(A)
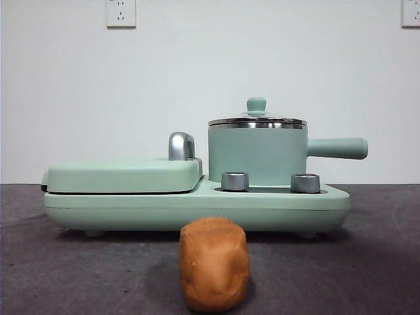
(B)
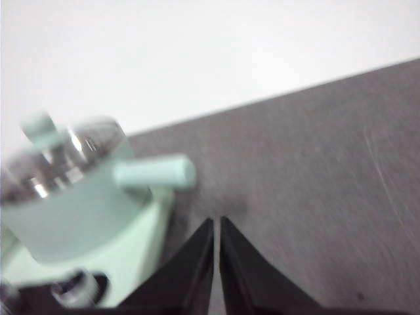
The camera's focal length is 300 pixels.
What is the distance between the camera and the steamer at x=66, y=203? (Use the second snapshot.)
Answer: 287 mm
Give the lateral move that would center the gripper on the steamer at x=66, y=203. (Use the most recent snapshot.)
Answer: 144 mm left
